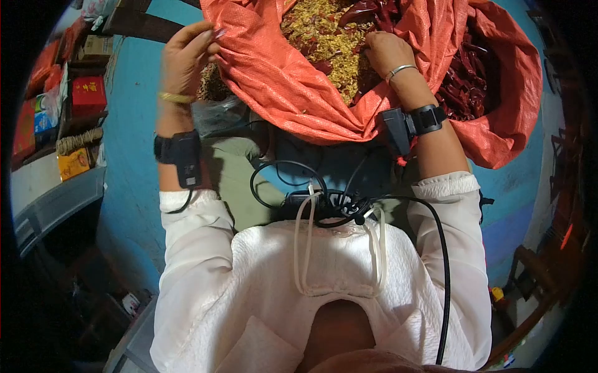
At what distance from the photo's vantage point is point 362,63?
0.940 ft

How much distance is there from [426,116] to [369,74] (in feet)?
0.475

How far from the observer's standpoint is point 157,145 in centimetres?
19.9

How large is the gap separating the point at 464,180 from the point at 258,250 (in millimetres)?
290

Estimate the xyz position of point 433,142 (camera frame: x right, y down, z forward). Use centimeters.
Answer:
(17.7, -5.3, 21.3)

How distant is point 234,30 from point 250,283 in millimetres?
327

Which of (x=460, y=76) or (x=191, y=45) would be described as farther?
(x=460, y=76)

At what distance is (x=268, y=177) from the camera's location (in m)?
0.710

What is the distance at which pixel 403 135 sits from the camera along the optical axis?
0.239 meters

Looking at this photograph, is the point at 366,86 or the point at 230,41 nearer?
the point at 230,41

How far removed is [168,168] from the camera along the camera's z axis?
0.204m

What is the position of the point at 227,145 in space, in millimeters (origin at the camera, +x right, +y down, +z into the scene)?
(-159, -76, 377)

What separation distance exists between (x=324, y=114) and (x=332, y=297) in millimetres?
245

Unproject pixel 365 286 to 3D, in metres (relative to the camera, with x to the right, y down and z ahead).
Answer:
(0.063, 0.106, 0.166)

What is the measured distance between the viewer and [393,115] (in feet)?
0.766

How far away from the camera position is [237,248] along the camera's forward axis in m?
0.209

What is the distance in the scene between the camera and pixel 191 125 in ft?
0.751

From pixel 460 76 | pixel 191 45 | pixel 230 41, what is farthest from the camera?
pixel 460 76

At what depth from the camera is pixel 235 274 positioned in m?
0.170

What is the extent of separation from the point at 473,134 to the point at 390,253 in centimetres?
27.3

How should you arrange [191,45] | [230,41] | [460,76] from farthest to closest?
[460,76] → [230,41] → [191,45]

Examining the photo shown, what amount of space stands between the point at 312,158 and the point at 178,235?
543mm
